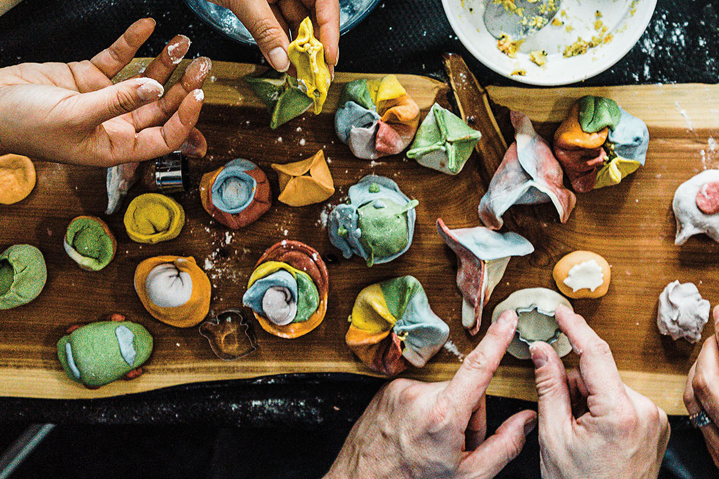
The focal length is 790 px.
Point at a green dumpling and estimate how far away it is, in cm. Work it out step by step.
Location: (105, 351)
Edge pixels: (59, 360), (151, 343)
Span in the image = √((151 - 59)² + (360 - 343)²) = 94 px
Real span ≈ 6.6 cm
Depth = focal length · real span / span in the image = 790 · 6.6 / 94 = 55.5 cm
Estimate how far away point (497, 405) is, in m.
0.59
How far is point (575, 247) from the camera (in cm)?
57.7
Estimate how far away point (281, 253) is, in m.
0.56
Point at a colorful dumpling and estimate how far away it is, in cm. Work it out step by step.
Location: (525, 178)
Edge pixels: (500, 227), (540, 139)
Span in the image = √((540 - 500)² + (227 - 139)²) = 97 px
Real span ≈ 6.8 cm
Depth = focal length · real span / span in the image = 790 · 6.8 / 97 = 55.4 cm
